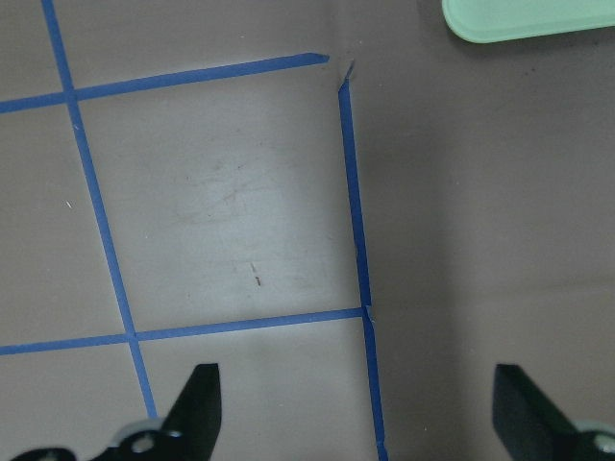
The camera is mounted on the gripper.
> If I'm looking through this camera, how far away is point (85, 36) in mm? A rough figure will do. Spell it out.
Three hundred eighty-five millimetres
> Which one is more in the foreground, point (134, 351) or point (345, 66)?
Point (345, 66)
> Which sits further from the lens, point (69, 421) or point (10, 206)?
Point (69, 421)
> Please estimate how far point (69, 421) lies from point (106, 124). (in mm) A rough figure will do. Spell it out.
Three hundred twenty-nine millimetres
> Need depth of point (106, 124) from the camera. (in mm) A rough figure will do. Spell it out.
Four hundred five millimetres
